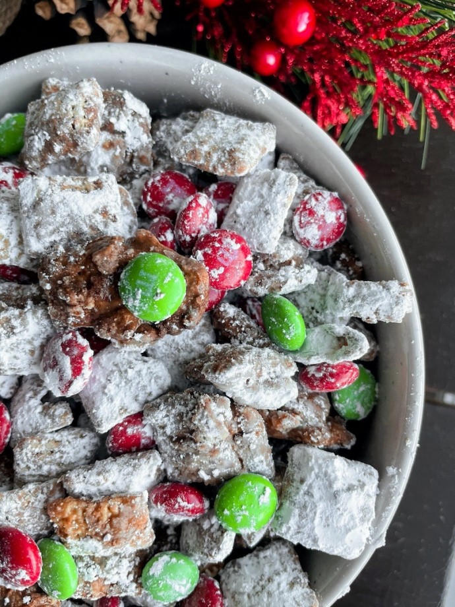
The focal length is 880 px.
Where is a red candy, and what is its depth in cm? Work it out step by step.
Location: (66, 363)
Opposite edges: (63, 395), (70, 330)
Size in pixels = √((70 − 63)² + (395 − 330)²) = 65 px
Real size ≈ 1.3 cm
Depth = focal length × real size / size in pixels = 880 × 1.3 / 65 = 17.6 cm
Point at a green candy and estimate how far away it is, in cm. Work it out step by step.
Location: (152, 287)
Opposite edges: (144, 253), (159, 320)
Size in pixels = √((159 − 144)² + (320 − 253)²) = 69 px
Real size ≈ 1.4 cm
Depth = focal length × real size / size in pixels = 880 × 1.4 / 69 = 17.9 cm
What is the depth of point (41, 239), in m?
0.181
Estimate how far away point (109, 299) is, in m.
0.179
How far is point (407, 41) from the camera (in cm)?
18.9
